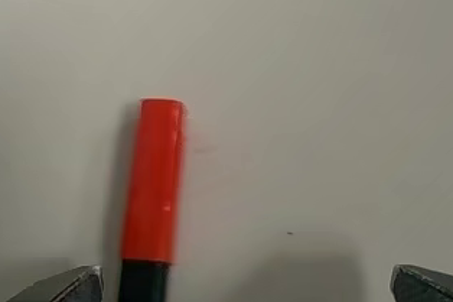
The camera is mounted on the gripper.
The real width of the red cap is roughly 0.4 in.
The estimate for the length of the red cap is 1.3 in.
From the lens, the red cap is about 4.5 in away.
